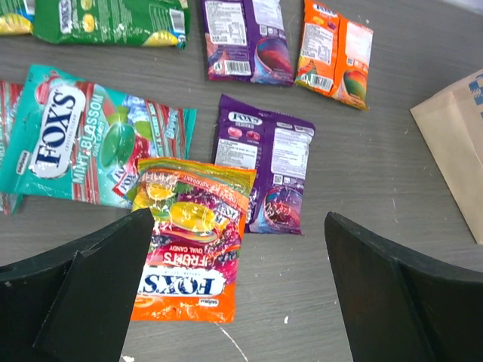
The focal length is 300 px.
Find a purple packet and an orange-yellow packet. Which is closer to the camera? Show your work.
Purple packet: at (269, 142), depth: about 38.2 cm
Orange-yellow packet: at (334, 59), depth: about 45.4 cm
Compare the depths: 38.2 < 45.4
Closer to the camera: purple packet
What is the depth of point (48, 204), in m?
0.304
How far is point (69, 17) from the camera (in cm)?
31.7
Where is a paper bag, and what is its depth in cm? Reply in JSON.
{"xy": [448, 118], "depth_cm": 47.9}
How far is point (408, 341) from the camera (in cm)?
7.6
